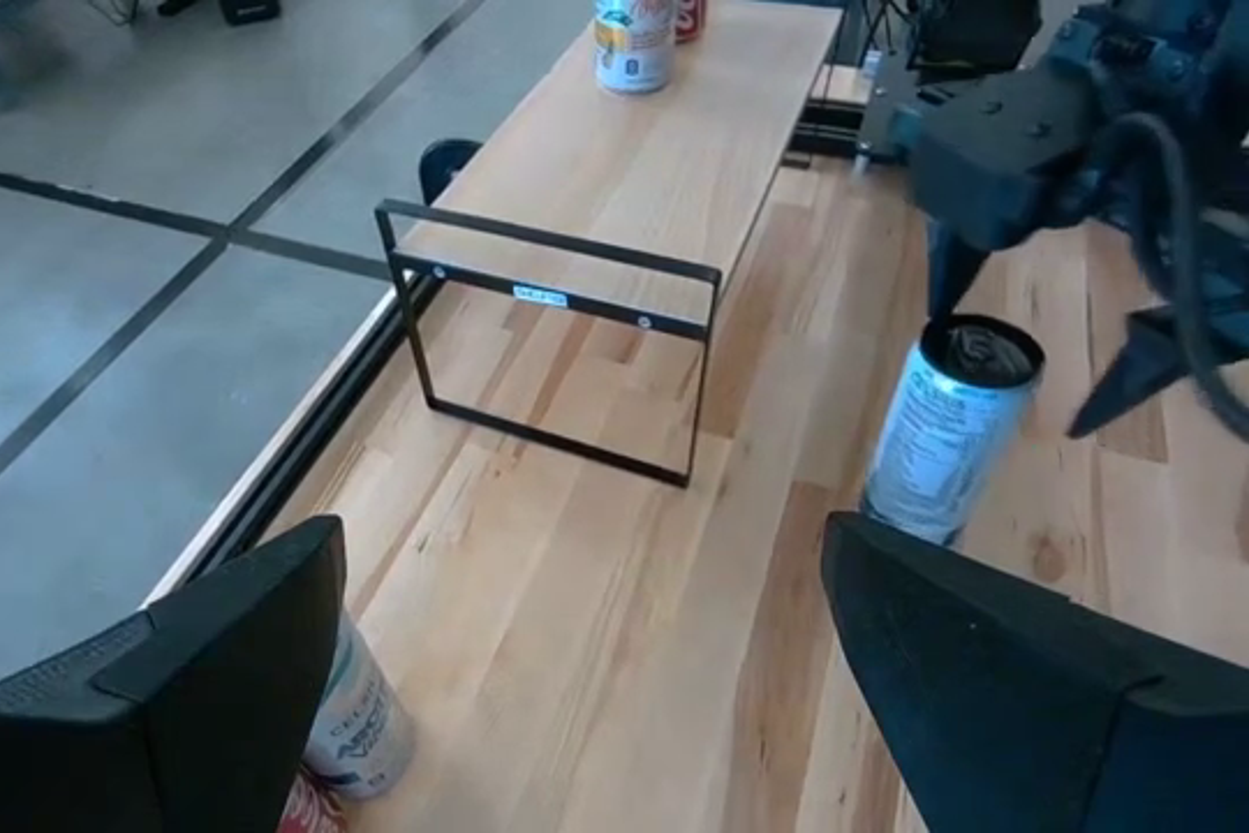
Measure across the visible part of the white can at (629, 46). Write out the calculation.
Actual span ~ 5.4 cm
Endpoints: (597, 46), (674, 46)
Span in the image = 674 - 597 = 77 px
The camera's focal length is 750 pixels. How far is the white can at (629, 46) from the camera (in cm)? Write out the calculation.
Depth = focal length * actual span / span in the image = 750 * 5.4 / 77 = 52.6 cm
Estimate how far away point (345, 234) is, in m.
2.197
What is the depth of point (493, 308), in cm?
63.4
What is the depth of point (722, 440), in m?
0.525
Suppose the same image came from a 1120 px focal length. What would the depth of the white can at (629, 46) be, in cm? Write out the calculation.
Depth = focal length * actual span / span in the image = 1120 * 5.4 / 77 = 78.5 cm
